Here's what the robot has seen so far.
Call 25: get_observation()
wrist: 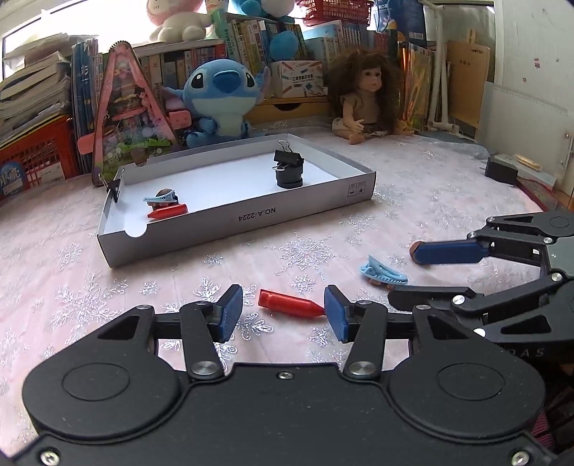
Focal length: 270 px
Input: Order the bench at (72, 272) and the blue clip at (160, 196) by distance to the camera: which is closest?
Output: the bench
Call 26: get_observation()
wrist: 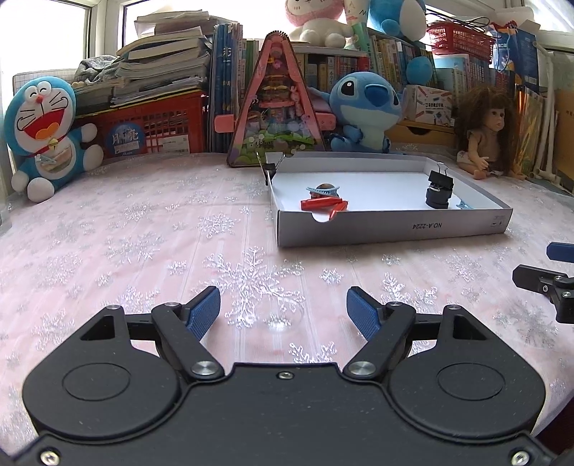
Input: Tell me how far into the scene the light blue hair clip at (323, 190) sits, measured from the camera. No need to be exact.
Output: 302 mm
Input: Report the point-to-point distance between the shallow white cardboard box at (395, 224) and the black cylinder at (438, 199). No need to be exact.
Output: 131 mm
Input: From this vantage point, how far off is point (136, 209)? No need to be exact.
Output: 302 mm
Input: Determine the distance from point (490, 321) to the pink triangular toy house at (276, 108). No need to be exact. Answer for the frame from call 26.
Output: 450 mm
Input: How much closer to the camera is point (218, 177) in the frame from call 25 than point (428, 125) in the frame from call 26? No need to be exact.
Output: 194 mm
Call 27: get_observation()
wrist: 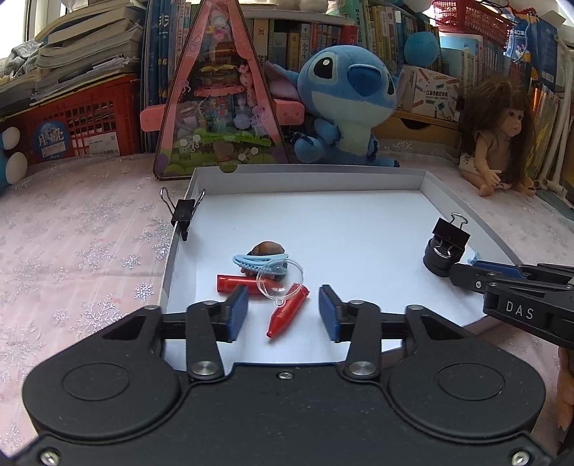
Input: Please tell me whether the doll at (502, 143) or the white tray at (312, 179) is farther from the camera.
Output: the doll
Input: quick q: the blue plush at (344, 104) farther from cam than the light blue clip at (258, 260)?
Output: yes
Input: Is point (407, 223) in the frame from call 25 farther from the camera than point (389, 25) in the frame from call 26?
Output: no
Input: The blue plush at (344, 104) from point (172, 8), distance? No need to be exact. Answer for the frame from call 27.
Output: 304 mm
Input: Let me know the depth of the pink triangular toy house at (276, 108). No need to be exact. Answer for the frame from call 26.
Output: 451 mm
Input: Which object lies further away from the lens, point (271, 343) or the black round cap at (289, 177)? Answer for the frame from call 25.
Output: the black round cap at (289, 177)
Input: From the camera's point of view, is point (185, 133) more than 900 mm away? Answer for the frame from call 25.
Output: no
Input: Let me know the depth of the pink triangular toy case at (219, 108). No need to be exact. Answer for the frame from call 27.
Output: 311 mm
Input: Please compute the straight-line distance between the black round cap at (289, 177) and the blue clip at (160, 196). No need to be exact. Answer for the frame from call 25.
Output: 159 mm
